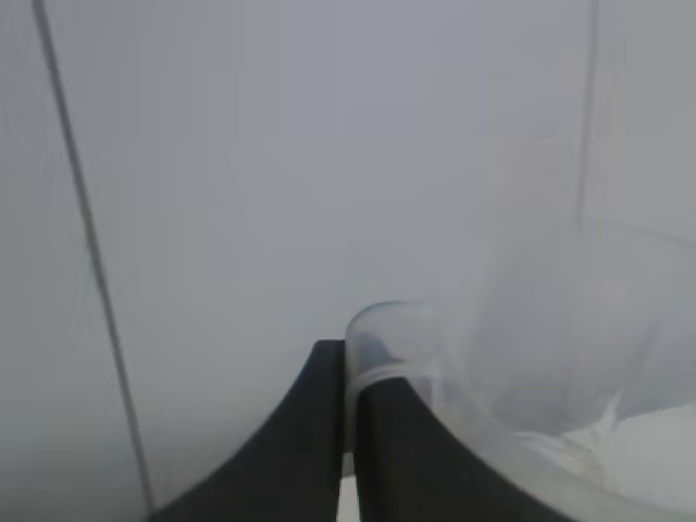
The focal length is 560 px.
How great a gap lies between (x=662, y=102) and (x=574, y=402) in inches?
11.37

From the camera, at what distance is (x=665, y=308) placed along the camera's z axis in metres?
0.546

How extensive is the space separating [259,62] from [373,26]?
0.082 metres

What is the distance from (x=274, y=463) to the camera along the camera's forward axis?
7.2cm

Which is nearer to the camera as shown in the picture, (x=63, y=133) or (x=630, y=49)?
(x=63, y=133)

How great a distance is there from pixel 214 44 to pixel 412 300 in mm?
245

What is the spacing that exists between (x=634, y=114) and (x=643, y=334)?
0.217 metres

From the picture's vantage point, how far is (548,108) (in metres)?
0.447

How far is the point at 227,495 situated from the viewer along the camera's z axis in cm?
6.3

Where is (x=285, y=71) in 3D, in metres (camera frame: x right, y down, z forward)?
(-0.047, -0.116, 0.372)

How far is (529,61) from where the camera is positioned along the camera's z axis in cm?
42.8

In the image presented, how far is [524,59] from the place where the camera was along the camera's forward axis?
0.427 meters

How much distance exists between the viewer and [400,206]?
0.432m

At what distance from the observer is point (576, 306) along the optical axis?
52.0cm

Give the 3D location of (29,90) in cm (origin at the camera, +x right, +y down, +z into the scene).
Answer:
(-19.0, -9.0, 32.9)

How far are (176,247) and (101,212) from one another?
52 mm

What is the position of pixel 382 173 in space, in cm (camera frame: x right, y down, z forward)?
(1.9, -5.4, 41.9)

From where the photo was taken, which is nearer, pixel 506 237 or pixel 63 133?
pixel 63 133

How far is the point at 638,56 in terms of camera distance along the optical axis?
45.9 cm

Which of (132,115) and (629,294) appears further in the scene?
(629,294)

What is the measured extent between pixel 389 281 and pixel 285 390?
4.80 inches
